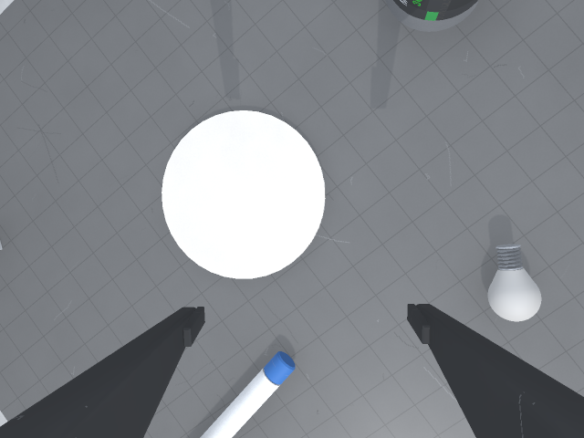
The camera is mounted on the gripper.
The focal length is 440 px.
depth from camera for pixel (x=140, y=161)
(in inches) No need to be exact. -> 11
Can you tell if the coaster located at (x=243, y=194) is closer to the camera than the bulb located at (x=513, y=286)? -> No
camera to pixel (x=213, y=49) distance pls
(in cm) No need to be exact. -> 26
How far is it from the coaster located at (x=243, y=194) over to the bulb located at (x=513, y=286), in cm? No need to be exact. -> 15
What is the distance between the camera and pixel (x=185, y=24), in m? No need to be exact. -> 0.26
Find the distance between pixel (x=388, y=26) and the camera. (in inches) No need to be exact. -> 10
